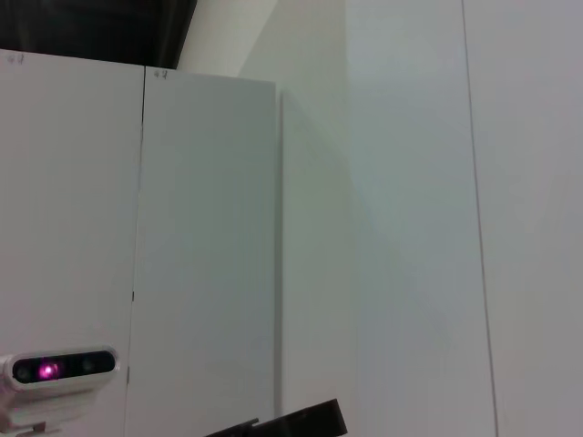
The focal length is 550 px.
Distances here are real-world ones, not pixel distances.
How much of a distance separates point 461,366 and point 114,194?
0.94 m

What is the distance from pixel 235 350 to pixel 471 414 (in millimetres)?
745

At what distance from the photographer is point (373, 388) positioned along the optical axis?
94.6cm

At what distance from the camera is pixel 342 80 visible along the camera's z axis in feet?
3.71

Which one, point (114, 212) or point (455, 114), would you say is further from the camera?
point (114, 212)

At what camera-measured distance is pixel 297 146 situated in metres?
1.36

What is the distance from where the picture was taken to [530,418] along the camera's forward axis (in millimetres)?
625

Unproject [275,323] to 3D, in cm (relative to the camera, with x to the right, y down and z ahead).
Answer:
(-5.6, 26.1, 139.2)

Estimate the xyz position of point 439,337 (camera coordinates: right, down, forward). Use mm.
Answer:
(201, 166, 786)

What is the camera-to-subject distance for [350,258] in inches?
41.55

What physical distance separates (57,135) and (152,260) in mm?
380

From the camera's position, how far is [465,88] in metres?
0.76

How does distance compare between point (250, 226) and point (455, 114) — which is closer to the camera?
point (455, 114)

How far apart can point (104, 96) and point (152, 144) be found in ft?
0.54

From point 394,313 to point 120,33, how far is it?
4032 millimetres

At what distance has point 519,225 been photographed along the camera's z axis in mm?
658

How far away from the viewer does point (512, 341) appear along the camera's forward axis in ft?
2.16

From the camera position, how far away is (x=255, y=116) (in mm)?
1486

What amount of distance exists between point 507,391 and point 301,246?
69.6 centimetres

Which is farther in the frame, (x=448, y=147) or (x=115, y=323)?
(x=115, y=323)

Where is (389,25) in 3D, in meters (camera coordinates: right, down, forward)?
(0.160, -0.342, 0.969)
